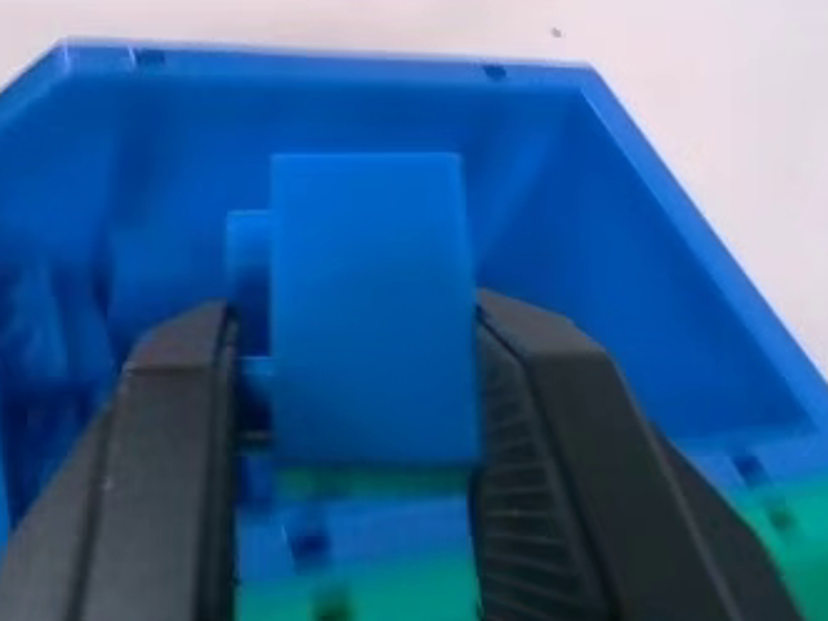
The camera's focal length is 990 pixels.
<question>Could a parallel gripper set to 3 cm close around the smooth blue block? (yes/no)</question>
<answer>Yes.</answer>
